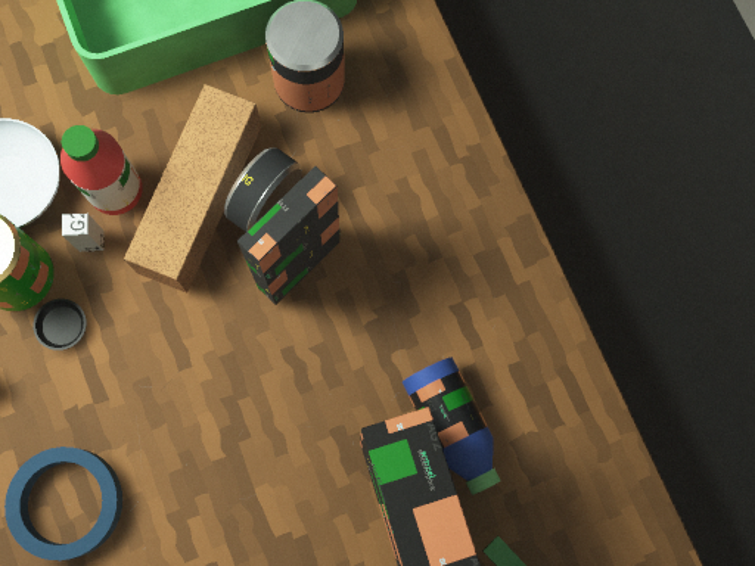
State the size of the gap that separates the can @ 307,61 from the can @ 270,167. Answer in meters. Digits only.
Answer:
0.060
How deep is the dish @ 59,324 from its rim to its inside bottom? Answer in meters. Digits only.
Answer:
0.008
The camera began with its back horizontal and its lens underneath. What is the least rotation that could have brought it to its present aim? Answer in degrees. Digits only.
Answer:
13
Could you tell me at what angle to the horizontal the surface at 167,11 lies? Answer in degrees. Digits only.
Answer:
0
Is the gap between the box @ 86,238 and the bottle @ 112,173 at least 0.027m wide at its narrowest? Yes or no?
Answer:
No
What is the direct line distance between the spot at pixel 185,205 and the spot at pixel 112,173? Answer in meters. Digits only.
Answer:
0.074
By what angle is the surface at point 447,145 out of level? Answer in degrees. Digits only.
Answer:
0
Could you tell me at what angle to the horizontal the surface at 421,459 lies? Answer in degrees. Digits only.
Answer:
0
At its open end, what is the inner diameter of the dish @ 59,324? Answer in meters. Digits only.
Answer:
0.047
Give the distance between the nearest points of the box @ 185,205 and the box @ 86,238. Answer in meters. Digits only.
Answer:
0.041
